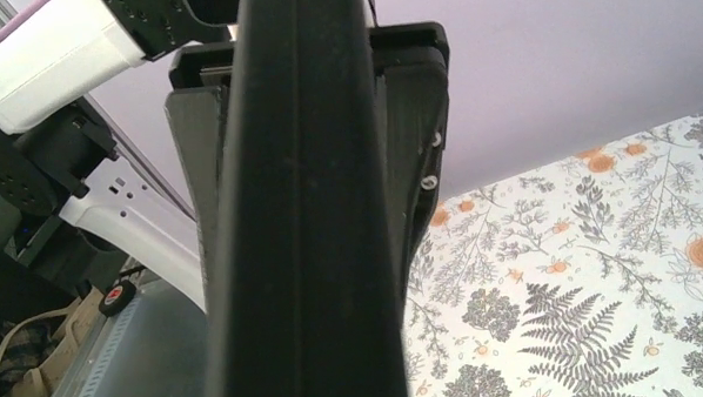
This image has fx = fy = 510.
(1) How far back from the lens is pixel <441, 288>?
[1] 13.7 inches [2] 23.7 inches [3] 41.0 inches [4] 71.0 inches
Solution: [2]
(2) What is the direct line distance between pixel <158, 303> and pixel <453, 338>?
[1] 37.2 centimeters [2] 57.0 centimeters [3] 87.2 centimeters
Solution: [2]
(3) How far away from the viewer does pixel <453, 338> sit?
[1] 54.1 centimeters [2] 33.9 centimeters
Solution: [1]
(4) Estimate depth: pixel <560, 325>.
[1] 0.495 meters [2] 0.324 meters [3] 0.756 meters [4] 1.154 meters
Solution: [1]
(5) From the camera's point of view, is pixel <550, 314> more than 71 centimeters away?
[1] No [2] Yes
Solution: [1]
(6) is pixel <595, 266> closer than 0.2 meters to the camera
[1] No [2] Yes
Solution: [1]
